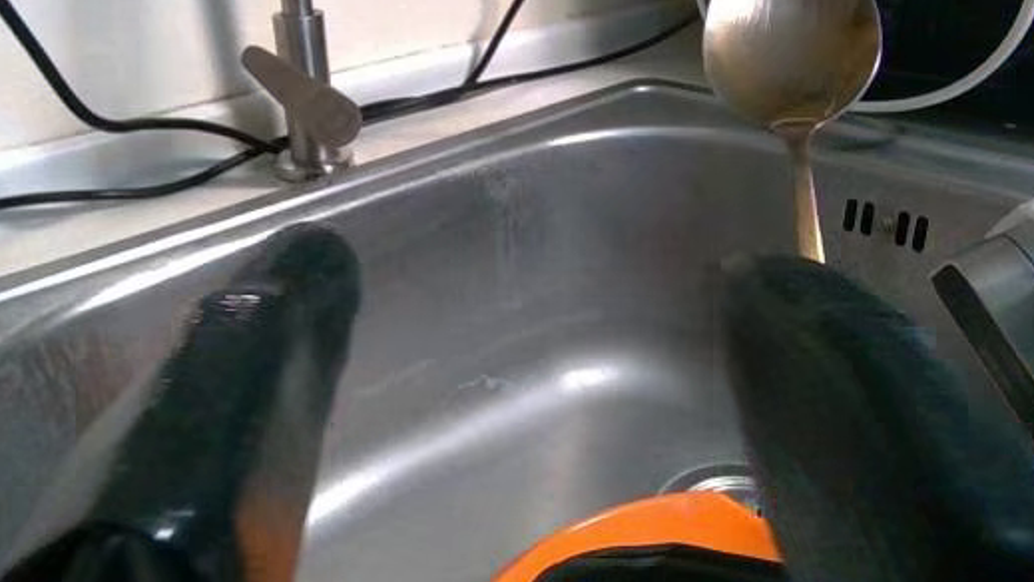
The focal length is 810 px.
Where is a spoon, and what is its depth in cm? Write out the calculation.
Pixel: (791, 40)
Endpoints: (707, 63), (851, 103)
Span in the image = sqrt((851 - 707)**2 + (103 - 63)**2) = 149 px
Real span ~ 3.9 cm
Distance = focal length * real span / span in the image = 810 * 3.9 / 149 = 21.2 cm
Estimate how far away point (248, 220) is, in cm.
41.6
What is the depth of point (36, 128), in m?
0.43
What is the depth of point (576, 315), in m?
0.57
